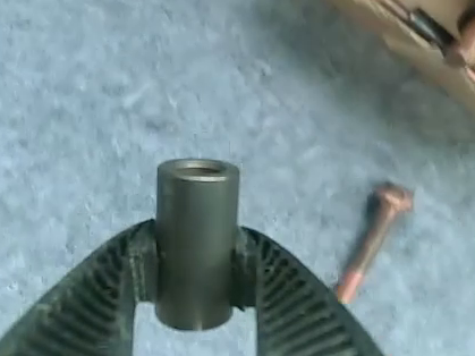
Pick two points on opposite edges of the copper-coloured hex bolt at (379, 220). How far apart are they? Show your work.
True span ≈ 5.6 cm
Edge pixels: (340, 281), (401, 187)
Apparent span = √((401 - 340)² + (281 - 187)²) = 112 px
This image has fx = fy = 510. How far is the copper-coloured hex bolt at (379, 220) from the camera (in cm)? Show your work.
Distance = focal length × true span / apparent span = 510 × 5.6 / 112 = 25.5 cm
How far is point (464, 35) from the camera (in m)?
0.202
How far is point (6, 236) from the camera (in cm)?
26.2
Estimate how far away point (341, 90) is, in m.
0.249
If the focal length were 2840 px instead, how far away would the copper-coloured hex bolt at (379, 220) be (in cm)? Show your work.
Distance = focal length × true span / apparent span = 2840 × 5.6 / 112 = 142.0 cm
